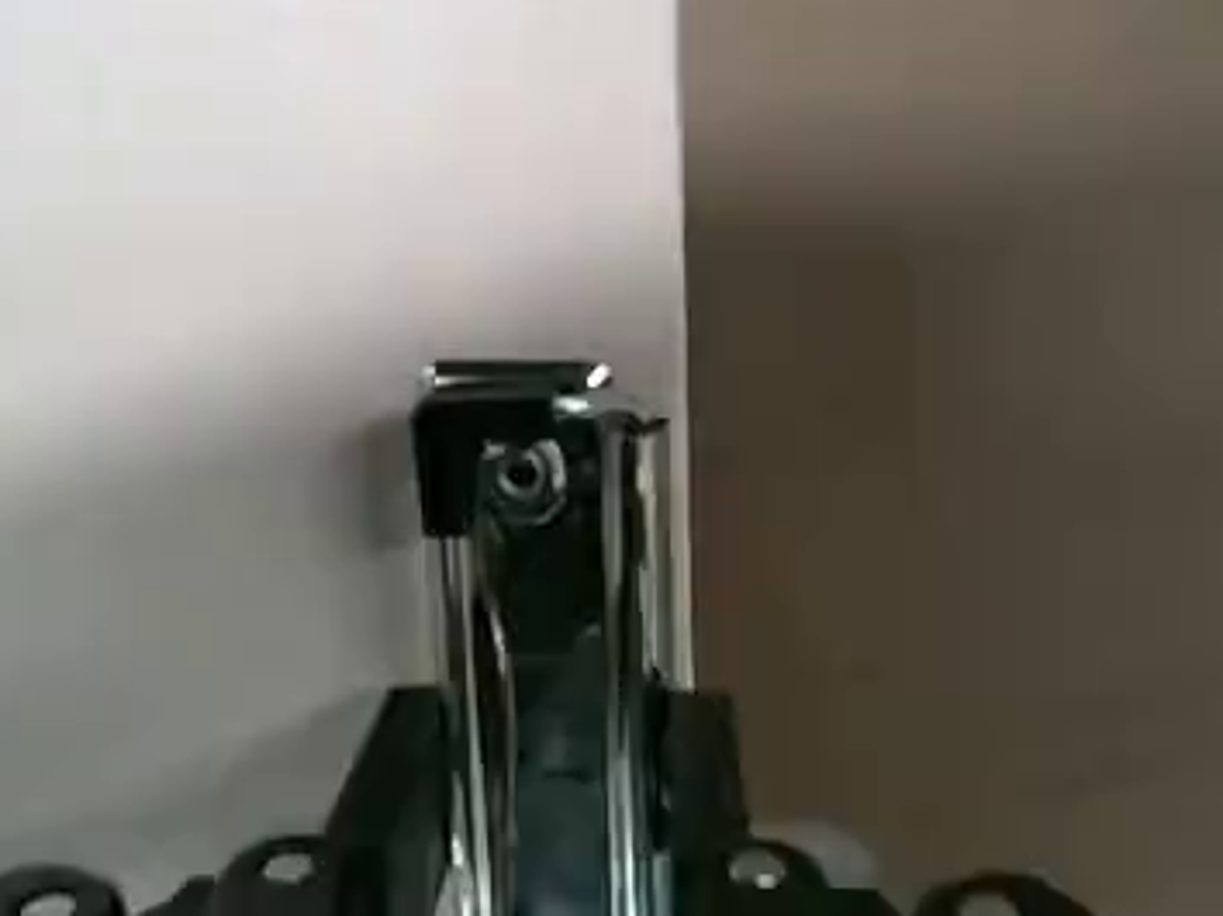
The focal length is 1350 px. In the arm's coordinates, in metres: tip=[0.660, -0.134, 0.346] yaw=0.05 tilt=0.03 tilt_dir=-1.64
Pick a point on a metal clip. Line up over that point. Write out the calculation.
Metal clip: at (540, 693)
Where the gripper would land: (563, 761)
Offset right in the picture ≈ -0.002 m
Offset up in the picture ≈ 0.010 m
Picture right, in the arm's axes = (cos(yaw), sin(yaw)) = (cos(0.05), sin(0.05)) = (0.999, 0.050)
Picture up, in the arm's axes = (-sin(yaw), cos(yaw)) = (-0.050, 0.999)
Move = offset right × picture right + offset up × picture up = -0.002 × (0.999, 0.050) + 0.010 × (-0.050, 0.999) = (-0.002, 0.010) m
Target = tip + move = (0.660, -0.134) + (-0.002, 0.010) = (0.658, -0.124) m
Length of the move = √((-0.002)² + 0.010²) = 0.010 m
Lined up to begin with (within 0.02 m)? 0.010 < 0.02, so yes
